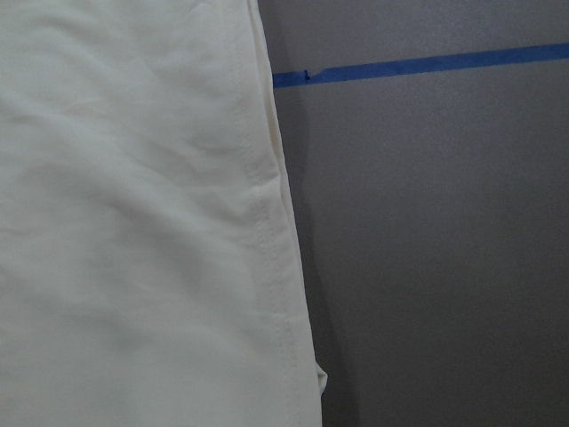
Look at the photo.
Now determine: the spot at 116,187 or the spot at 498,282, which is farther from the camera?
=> the spot at 116,187
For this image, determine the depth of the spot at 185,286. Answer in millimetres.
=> 236 mm
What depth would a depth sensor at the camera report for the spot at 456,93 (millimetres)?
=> 244 mm
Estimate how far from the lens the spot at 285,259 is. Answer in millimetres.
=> 229 mm
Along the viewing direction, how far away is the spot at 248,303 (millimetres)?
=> 226 mm
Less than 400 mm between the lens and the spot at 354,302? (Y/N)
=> Y
